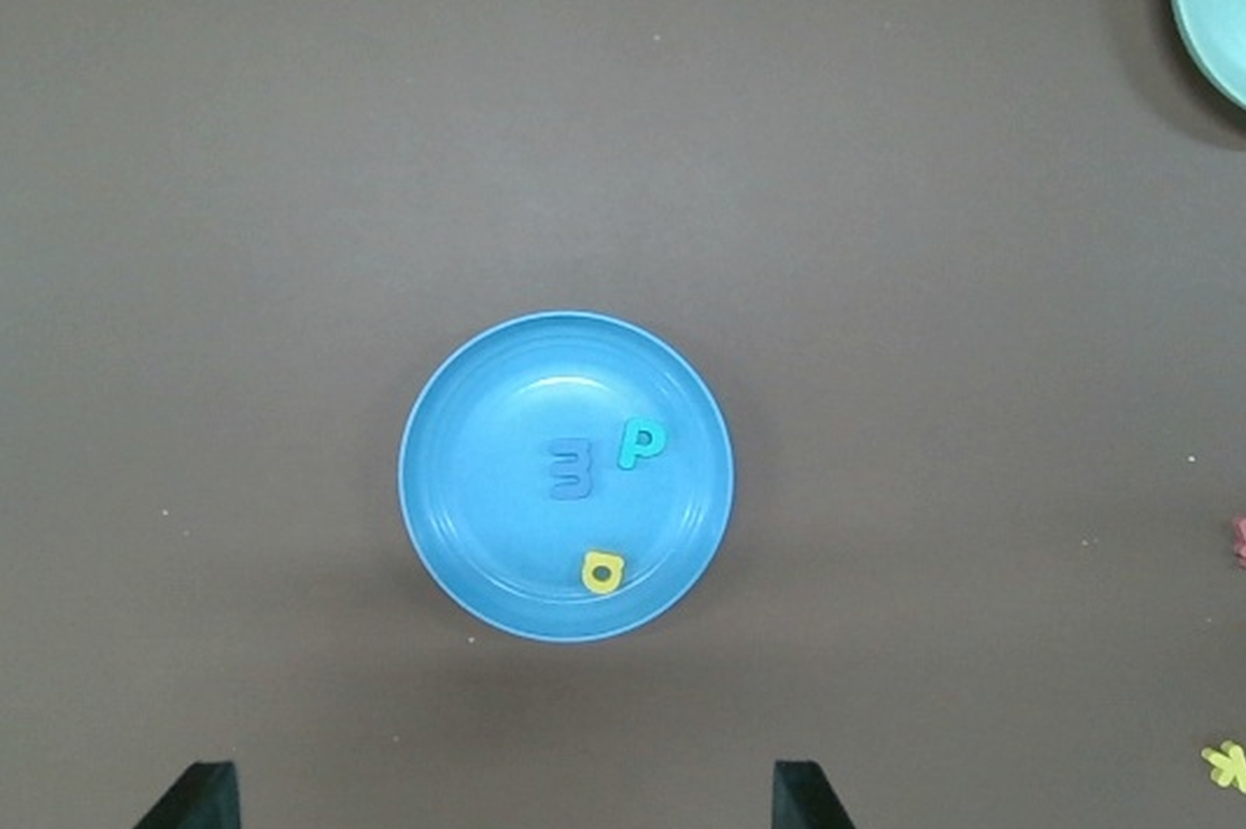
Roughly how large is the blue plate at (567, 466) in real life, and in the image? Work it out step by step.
Actual size ~ 19.5 cm
Edges: (401, 477), (732, 477)
Apparent size = 732 - 401 = 331 px
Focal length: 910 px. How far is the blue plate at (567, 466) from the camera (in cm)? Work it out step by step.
Distance from the camera = focal length * actual size / apparent size = 910 * 19.5 / 331 = 53.6 cm
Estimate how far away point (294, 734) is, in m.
0.568
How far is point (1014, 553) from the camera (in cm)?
56.3
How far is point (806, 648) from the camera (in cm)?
56.8
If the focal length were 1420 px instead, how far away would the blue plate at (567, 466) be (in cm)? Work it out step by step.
Distance from the camera = focal length * actual size / apparent size = 1420 * 19.5 / 331 = 83.7 cm
